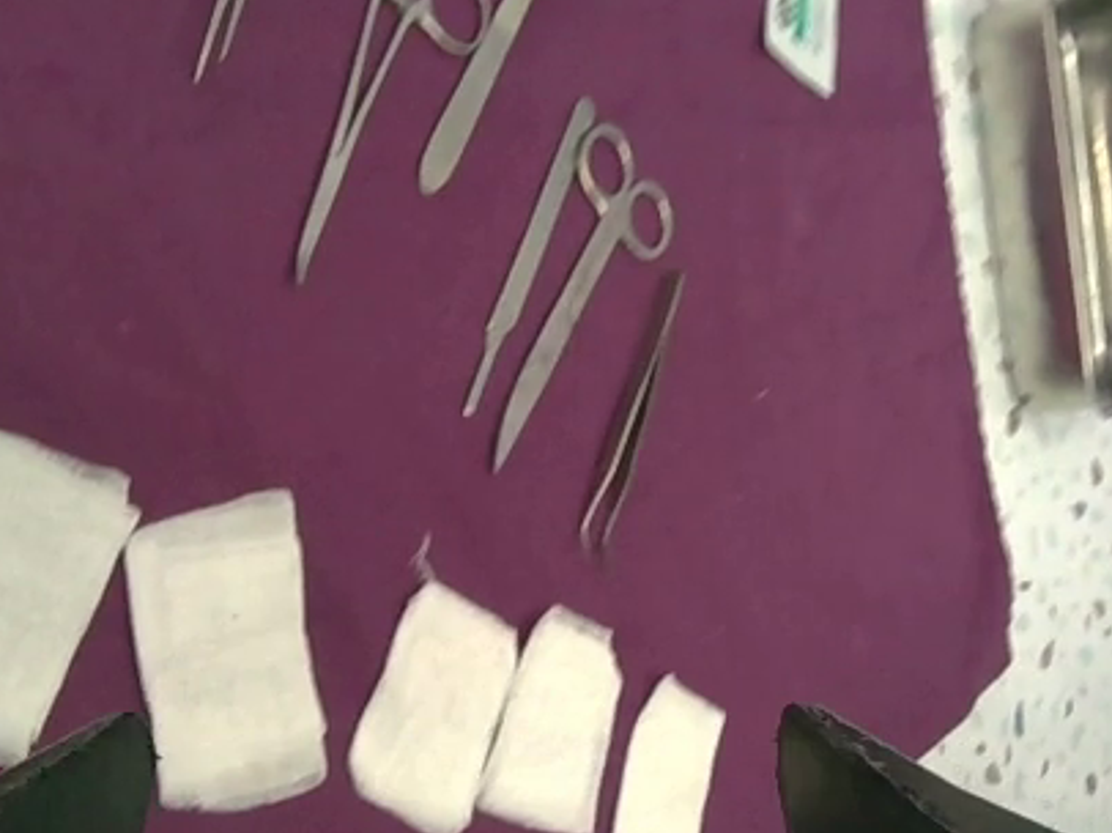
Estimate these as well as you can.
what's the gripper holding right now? the gripper isn't holding anything.
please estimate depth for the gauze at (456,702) 32.8 cm
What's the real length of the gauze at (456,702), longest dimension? 6.6 cm
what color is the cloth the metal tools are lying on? the cloth is purple.
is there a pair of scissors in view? yes, there's a pair of metal scissors lying among the tools.
